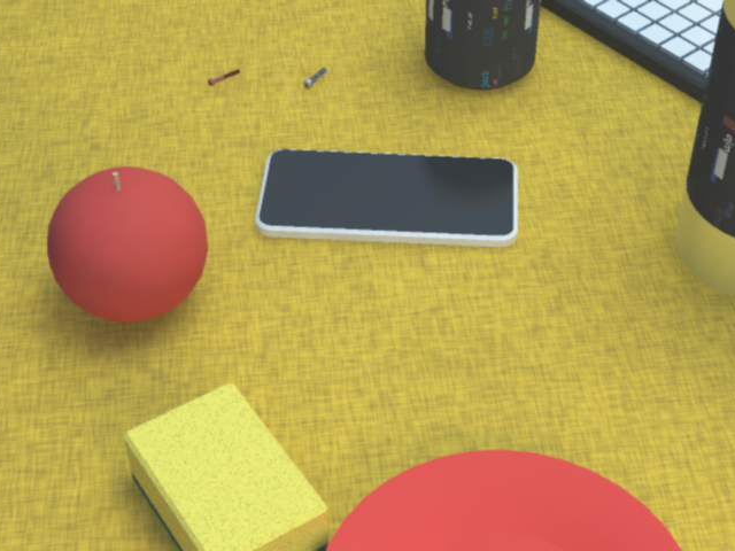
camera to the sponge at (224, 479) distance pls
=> 0.600 m
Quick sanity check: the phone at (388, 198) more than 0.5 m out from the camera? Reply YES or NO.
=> YES
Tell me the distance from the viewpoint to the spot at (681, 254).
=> 0.745 m
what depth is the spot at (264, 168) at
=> 0.805 m
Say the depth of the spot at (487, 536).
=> 0.613 m
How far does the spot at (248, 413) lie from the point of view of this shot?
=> 0.626 m
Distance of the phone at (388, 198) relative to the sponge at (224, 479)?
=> 0.232 m
